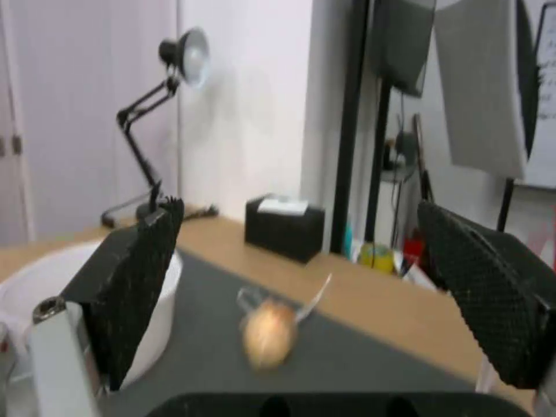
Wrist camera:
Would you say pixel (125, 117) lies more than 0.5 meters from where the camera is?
Yes
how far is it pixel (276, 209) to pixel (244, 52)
0.411 meters
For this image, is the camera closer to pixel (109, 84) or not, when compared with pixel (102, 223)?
No
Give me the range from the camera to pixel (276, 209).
0.766 meters
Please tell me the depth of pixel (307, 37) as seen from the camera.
0.785 meters
